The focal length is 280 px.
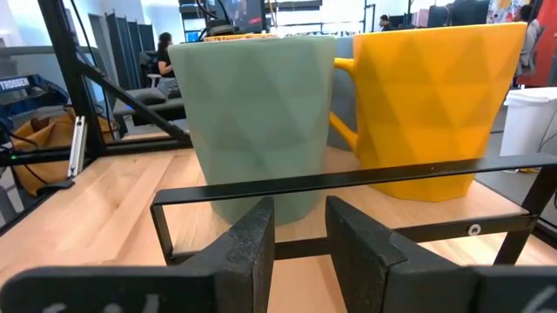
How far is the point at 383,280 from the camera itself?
6.2cm

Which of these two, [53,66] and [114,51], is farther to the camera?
[114,51]

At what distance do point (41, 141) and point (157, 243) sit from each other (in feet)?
3.501

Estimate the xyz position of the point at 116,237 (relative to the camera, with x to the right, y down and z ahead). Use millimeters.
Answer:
(-227, 114, 396)

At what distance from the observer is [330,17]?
15.950 feet

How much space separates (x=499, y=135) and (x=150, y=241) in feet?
12.302

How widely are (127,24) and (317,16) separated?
3148 mm

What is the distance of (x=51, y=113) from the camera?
1153 mm

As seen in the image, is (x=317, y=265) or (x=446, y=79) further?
(x=317, y=265)

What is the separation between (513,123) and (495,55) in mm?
3158

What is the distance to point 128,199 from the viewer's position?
0.497 metres

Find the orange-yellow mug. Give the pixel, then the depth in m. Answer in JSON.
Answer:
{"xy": [435, 104], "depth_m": 0.168}

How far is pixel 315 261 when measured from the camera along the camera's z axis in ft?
1.116

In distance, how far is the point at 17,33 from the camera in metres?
3.628

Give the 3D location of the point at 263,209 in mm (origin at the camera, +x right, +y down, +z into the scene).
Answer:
(-5, 17, 93)

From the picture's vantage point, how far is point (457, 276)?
0.134ft

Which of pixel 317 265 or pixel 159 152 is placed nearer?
pixel 317 265

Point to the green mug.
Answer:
[262, 123]

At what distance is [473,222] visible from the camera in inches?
6.19
